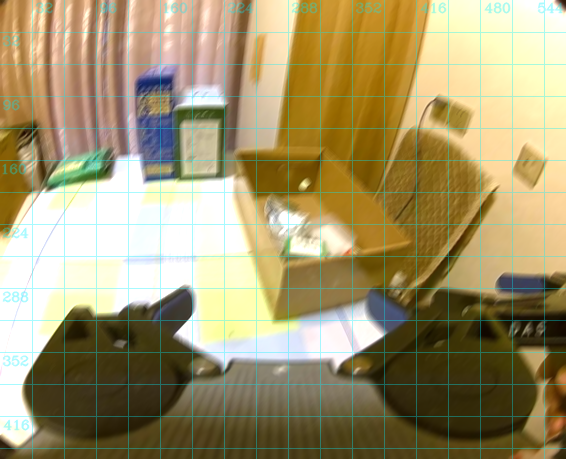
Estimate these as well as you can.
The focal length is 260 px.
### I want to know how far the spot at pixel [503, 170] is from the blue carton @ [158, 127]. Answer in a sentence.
It's about 943 mm.

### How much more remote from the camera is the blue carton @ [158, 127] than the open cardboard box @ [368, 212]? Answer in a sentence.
It's 81 mm farther away.

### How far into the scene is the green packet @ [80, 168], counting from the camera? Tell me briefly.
Close to 569 mm.

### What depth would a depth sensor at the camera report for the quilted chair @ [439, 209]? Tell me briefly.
737 mm from the camera.

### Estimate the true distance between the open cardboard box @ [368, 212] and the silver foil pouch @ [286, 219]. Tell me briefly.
Approximately 153 mm.

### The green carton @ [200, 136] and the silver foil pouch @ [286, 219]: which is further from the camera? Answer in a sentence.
That's the green carton.

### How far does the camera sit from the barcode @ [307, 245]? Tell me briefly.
Roughly 361 mm from the viewpoint.

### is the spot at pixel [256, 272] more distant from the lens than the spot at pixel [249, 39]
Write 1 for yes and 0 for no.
0

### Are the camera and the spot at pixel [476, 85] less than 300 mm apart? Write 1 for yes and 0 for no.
0

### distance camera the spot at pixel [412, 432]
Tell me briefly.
35 mm, roughly.

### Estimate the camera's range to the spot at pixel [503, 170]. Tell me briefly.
547 mm.

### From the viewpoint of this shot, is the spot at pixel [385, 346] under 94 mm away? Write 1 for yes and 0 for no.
1

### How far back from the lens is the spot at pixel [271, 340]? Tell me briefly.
Looks like 363 mm.

